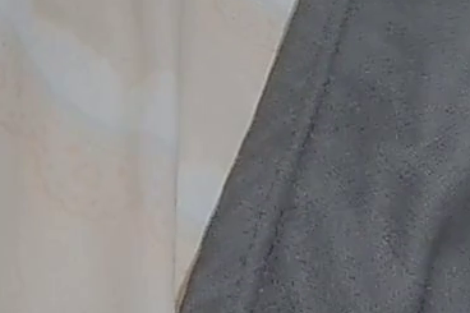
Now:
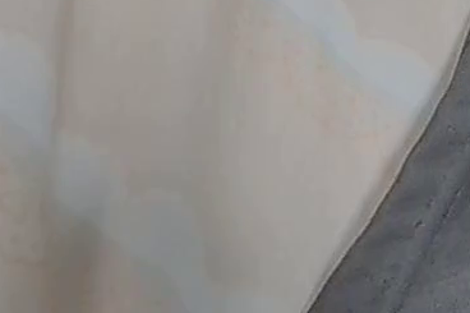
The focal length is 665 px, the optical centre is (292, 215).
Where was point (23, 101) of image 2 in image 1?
out of view
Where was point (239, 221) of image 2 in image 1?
out of view
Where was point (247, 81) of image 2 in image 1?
out of view
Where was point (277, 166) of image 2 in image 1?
out of view
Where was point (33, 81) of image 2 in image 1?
out of view
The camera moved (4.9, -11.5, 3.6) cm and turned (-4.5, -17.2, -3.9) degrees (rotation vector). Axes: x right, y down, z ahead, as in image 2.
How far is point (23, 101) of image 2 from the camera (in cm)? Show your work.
Same point in image 1: out of view, so can't triangulate
Depth ≈ 12.9 cm
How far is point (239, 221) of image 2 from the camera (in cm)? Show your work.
Same point in image 1: out of view, so can't triangulate
Depth ≈ 14.3 cm
